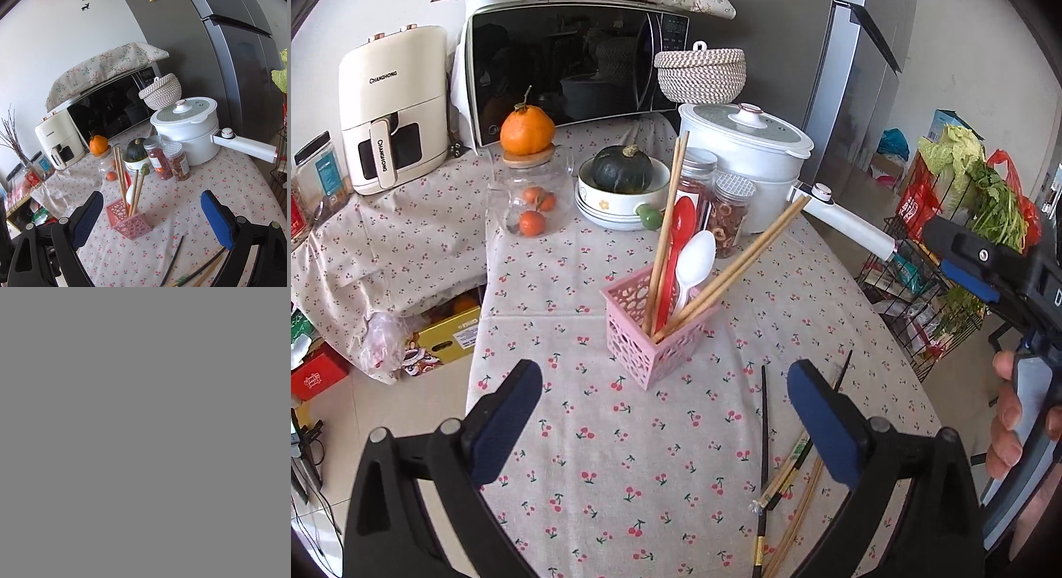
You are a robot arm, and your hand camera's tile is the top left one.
camera to the point at (54, 205) longer than camera to the point at (121, 166)?
yep

please estimate depth for the point at (82, 155)
About 700 millimetres from the camera.

Hey, which is nearer the camera, the point at (208, 209) or the point at (95, 145)?
Pretty sure it's the point at (208, 209).

Distance, the point at (141, 67) to the point at (54, 205)?
923 millimetres or so.

Find the depth of the point at (52, 136).
Approximately 582 millimetres.

